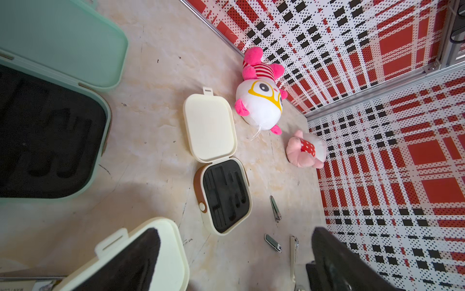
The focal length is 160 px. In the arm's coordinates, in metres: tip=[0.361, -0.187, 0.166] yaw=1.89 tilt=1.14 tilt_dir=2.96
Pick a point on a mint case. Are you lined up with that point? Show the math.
Mint case: at (50, 62)
Spot straight below the gripper: (140, 233)
Offset right in the image ≈ -0.121 m
Offset up in the image ≈ 0.140 m
Image right, in the arm's axes = (cos(yaw), sin(yaw)) = (cos(1.89), sin(1.89)) = (-0.314, 0.949)
Image up, in the arm's axes = (-sin(yaw), cos(yaw)) = (-0.949, -0.314)
Move = offset right × image right + offset up × image up = -0.121 × (-0.314, 0.949) + 0.140 × (-0.949, -0.314) = (-0.095, -0.159) m
Target = tip + move = (0.361, -0.187) + (-0.095, -0.159) = (0.266, -0.346) m
Length of the move = √((-0.095)² + (-0.159)²) = 0.185 m
Lined up (within 0.02 m)? 0.185 ≥ 0.02, so no
